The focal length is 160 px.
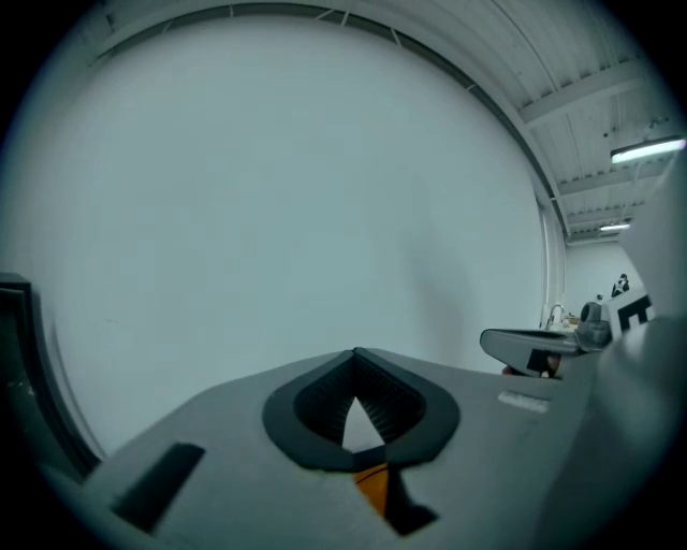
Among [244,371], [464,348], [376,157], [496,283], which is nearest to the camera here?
[244,371]

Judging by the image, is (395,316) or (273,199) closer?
(273,199)

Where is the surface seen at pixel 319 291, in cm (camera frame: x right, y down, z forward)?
(-6.1, 3.7, 32.4)

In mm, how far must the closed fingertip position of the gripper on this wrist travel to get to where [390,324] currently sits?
291

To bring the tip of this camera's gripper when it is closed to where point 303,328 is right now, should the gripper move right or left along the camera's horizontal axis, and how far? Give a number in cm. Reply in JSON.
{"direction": "left", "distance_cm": 10.1}

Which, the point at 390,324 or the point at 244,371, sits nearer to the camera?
the point at 244,371

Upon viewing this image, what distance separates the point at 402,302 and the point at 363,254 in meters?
0.15

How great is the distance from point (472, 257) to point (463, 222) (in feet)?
0.41

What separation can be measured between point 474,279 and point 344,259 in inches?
19.10

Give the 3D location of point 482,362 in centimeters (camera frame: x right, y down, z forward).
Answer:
(57.5, 38.5, 53.3)

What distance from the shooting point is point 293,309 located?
30.7 cm

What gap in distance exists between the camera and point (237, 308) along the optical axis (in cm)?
27.2

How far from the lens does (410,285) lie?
397 millimetres

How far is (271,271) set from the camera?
29.4 cm

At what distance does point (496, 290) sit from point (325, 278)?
715 mm

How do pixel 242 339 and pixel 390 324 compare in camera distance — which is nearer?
pixel 242 339

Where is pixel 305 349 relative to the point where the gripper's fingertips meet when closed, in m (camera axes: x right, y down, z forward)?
(-0.099, 0.104, 0.202)

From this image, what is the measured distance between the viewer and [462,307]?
1.538 ft

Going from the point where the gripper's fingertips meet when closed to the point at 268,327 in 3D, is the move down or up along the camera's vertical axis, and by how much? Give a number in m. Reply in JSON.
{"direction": "down", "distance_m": 0.052}

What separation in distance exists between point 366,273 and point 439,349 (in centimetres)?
34.3

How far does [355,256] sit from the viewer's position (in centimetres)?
35.0

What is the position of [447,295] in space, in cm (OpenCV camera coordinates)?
(29.3, 6.7, 44.3)

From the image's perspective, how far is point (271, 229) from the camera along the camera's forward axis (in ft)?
0.96

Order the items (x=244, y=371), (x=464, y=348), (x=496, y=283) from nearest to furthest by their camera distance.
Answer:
1. (x=244, y=371)
2. (x=464, y=348)
3. (x=496, y=283)

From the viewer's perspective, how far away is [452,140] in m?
0.49

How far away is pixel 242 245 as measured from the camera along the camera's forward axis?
0.28 m
